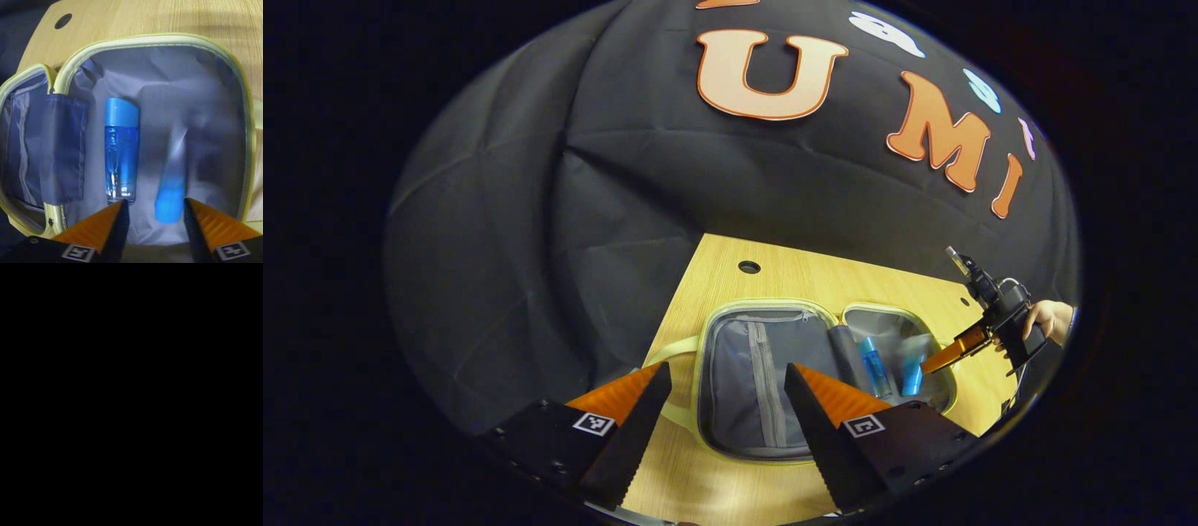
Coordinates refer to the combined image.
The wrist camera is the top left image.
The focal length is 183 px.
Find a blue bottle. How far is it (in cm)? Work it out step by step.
Pixel: (121, 149)
Edges: (104, 151), (138, 151)
Span in the image = 138 - 104 = 34 px
True span ≈ 3.9 cm
Distance from the camera = focal length · true span / span in the image = 183 · 3.9 / 34 = 21.0 cm
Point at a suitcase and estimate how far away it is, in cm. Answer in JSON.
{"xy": [150, 38], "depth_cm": 17.0}
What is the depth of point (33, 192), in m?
0.256
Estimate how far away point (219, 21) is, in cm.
22.1
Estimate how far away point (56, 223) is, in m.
0.176
